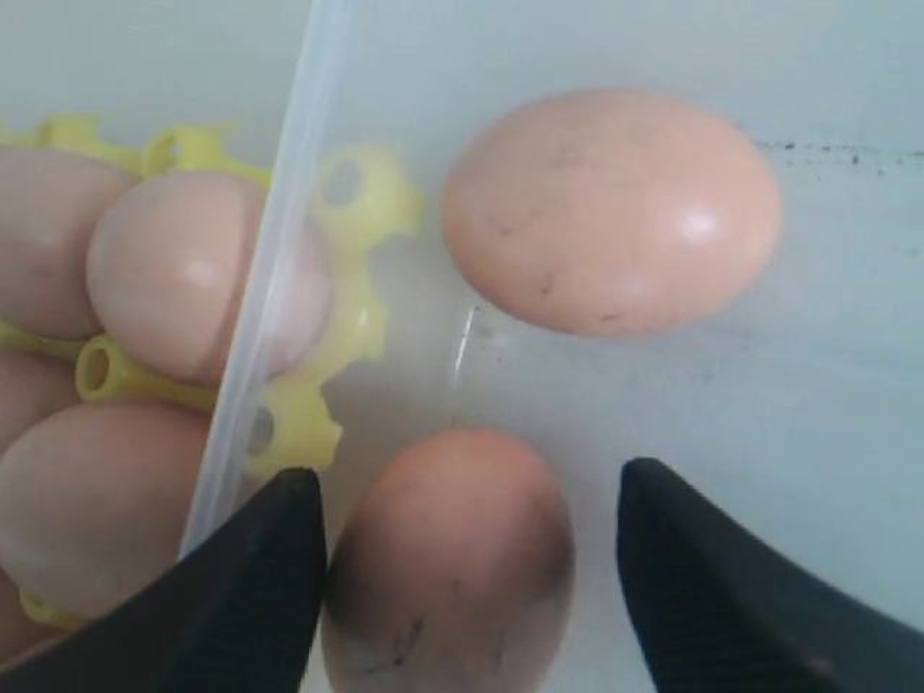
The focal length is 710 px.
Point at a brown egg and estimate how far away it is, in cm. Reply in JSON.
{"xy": [608, 212], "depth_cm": 10.5}
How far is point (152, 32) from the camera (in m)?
0.237
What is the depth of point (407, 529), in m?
0.103
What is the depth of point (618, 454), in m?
0.143
